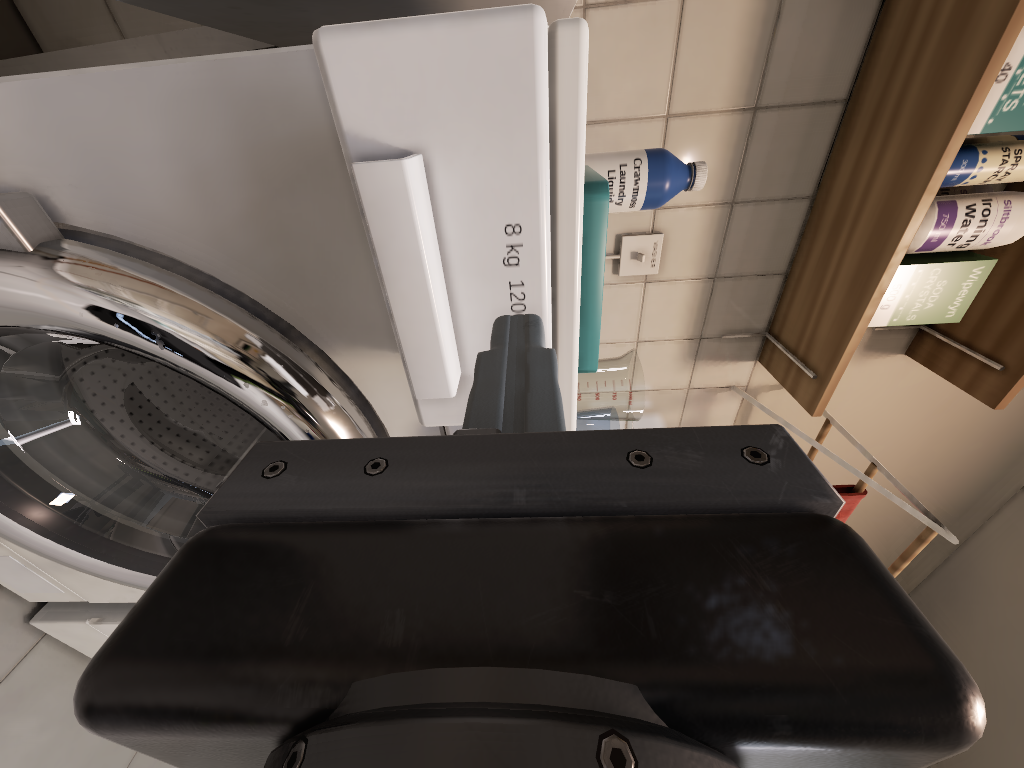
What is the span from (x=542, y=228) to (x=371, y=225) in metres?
0.081

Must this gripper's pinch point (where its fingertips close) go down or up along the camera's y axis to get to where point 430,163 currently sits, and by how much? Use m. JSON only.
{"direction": "up", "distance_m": 0.081}

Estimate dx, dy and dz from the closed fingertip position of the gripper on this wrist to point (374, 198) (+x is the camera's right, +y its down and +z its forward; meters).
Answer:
(-0.061, -0.057, -0.003)

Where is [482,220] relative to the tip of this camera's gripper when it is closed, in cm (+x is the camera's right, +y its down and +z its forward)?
(-1.8, -6.0, 2.5)

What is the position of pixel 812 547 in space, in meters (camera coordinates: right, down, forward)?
(0.043, 0.023, 0.054)

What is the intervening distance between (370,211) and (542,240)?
8.2 centimetres

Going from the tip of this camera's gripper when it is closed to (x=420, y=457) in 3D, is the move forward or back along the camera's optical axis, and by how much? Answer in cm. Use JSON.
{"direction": "back", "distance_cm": 8.7}

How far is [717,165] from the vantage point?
719 mm

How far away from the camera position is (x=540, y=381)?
0.115 metres

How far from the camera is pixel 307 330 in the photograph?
29.8 cm

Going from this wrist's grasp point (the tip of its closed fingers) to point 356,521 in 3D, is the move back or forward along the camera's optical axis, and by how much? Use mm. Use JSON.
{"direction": "back", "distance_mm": 97}

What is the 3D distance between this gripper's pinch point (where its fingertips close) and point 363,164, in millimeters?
93

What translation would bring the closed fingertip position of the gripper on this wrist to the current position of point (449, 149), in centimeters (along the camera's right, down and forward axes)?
(-3.1, -8.5, 0.8)

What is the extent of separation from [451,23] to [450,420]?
0.204 metres

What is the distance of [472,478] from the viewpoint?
0.070 m

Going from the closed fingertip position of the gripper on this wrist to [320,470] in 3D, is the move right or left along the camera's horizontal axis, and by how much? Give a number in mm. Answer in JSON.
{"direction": "left", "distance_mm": 41}

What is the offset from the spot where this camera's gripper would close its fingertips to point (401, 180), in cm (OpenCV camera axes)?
(-4.8, -6.3, -0.7)

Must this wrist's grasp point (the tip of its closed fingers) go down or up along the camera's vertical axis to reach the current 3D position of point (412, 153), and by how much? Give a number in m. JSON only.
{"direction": "up", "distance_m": 0.084}

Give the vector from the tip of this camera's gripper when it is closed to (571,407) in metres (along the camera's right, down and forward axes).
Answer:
(0.049, 0.042, 0.172)

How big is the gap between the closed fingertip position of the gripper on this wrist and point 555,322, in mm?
131
